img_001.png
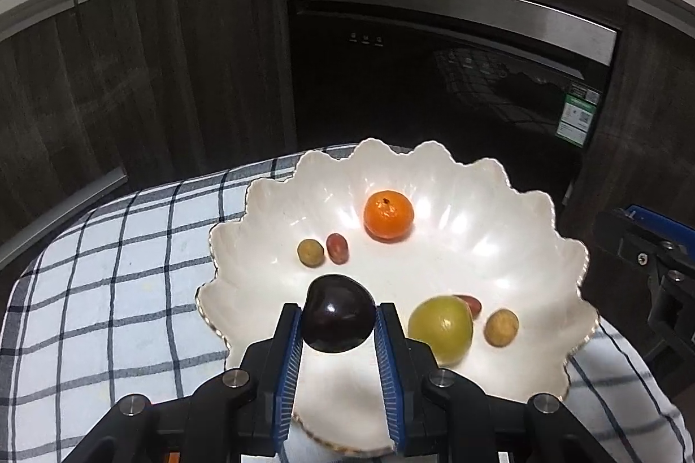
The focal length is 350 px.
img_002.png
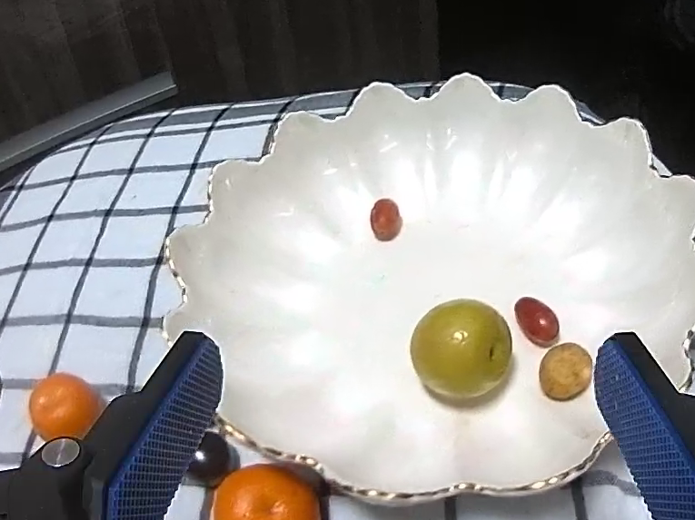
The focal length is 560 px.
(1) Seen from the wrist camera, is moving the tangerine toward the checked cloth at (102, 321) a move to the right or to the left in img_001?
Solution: left
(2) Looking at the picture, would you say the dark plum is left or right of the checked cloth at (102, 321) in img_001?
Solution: right
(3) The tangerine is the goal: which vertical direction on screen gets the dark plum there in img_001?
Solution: up
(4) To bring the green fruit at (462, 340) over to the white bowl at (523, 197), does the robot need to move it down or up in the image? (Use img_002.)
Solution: up
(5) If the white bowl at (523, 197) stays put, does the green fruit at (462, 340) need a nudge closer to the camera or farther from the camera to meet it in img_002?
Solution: farther
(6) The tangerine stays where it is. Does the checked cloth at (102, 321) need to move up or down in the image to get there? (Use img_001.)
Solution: up
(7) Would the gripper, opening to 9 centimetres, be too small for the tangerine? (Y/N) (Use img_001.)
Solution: N
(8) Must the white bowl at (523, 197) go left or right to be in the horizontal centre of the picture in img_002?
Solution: left
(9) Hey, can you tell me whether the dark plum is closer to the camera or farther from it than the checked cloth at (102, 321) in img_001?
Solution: closer
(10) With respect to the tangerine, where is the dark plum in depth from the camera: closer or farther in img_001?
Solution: closer
